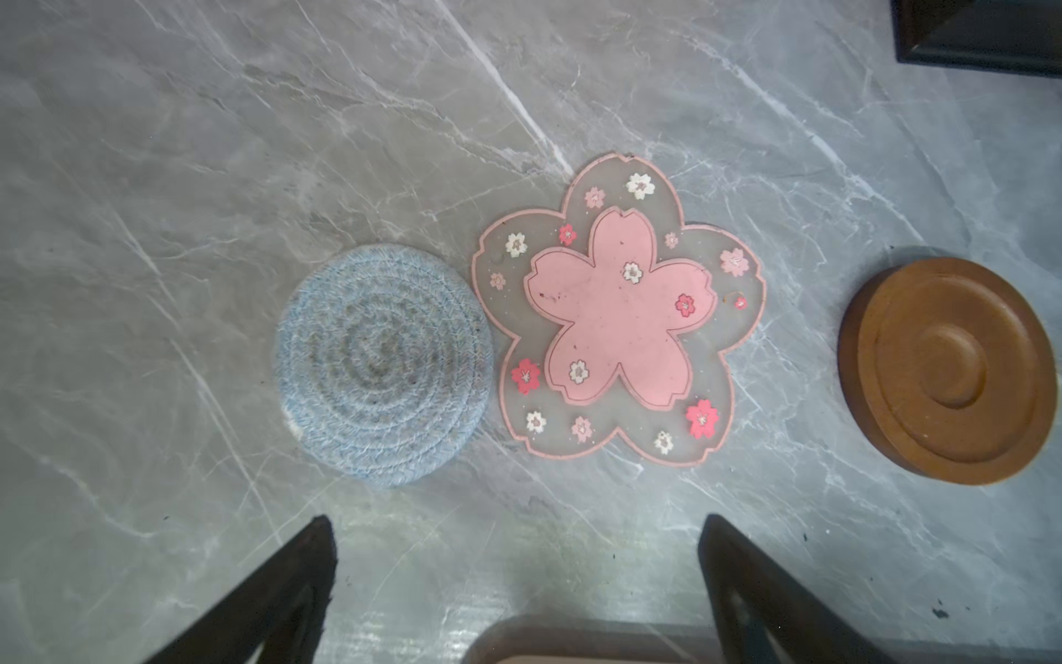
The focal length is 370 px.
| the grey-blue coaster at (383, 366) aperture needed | 108 millimeters |
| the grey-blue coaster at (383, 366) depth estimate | 184 millimeters |
